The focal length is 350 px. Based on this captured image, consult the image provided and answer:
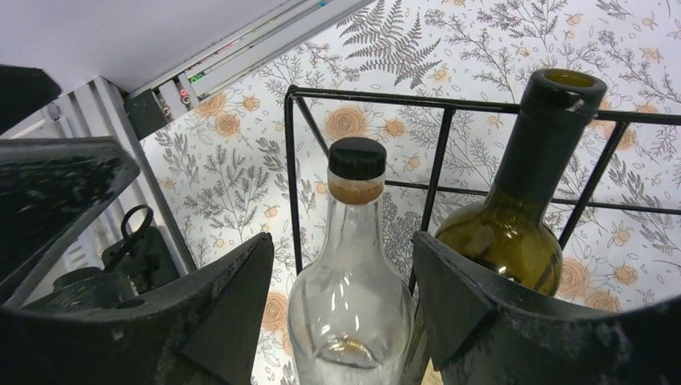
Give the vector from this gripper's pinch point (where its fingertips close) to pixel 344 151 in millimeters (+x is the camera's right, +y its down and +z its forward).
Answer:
(1, -40, 18)

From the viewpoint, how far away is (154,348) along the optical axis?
58 millimetres

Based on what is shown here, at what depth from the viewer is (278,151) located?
0.40 meters

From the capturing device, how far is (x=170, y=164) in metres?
0.41

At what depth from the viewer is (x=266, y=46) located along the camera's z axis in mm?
447

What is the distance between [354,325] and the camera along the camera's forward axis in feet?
0.71

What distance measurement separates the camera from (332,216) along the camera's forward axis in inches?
7.55

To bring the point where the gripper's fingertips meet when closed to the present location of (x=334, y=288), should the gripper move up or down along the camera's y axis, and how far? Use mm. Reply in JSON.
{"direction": "down", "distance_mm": 39}

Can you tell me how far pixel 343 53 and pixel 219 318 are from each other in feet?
1.26

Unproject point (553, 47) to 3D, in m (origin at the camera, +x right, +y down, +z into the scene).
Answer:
(0.237, -0.168, 0.387)

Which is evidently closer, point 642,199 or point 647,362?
point 647,362

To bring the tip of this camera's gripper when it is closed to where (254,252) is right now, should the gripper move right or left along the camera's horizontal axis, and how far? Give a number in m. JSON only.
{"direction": "left", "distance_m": 0.030}

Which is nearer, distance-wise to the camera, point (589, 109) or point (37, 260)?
point (37, 260)

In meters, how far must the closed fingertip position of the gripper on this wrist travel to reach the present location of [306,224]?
0.24

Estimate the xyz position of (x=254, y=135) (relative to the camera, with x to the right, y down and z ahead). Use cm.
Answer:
(-10.4, -7.1, 40.8)

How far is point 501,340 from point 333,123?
0.36 metres

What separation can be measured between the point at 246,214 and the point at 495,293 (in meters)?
0.34

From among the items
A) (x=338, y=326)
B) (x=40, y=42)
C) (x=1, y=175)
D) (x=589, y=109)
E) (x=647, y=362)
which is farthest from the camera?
(x=40, y=42)

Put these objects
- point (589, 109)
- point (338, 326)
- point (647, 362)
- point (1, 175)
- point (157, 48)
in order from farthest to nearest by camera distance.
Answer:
point (157, 48)
point (338, 326)
point (589, 109)
point (1, 175)
point (647, 362)

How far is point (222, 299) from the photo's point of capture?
0.289 feet

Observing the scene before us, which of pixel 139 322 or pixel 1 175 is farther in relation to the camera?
pixel 1 175

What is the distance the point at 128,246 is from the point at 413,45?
15.58 inches

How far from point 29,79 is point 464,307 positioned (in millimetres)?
196

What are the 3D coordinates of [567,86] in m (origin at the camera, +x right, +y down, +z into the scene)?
(0.090, -0.045, 0.139)

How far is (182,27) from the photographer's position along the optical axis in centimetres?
44.8

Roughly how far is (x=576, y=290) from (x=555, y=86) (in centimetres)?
28.6

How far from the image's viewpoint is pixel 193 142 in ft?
1.36
